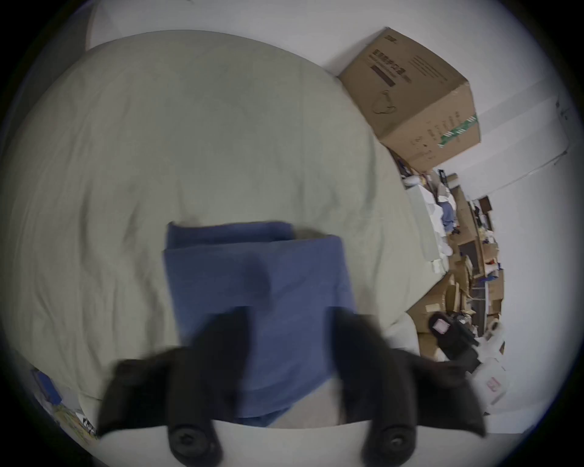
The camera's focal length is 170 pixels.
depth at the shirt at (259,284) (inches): 6.3
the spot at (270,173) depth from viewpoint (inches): 10.0
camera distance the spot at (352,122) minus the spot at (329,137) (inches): 4.8
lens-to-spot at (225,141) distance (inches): 9.0
